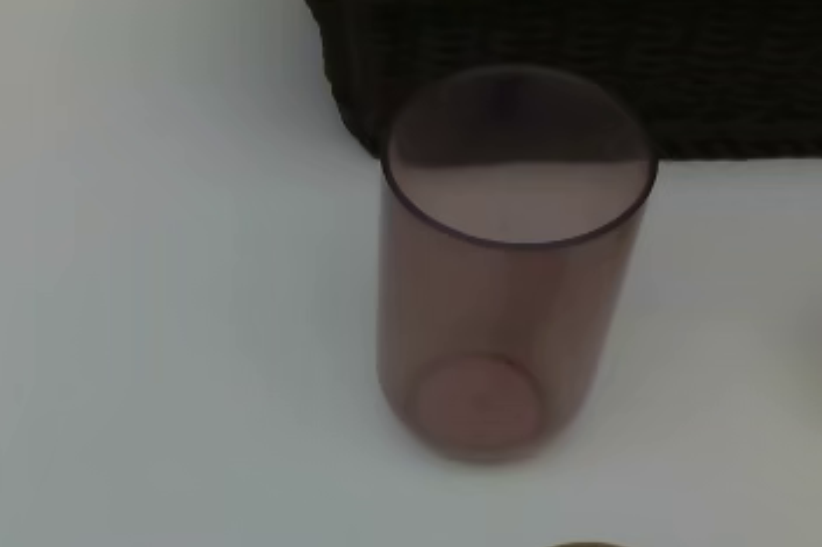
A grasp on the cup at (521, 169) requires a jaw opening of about six centimetres.
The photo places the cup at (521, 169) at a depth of thirty-four centimetres.
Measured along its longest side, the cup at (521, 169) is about nine centimetres.
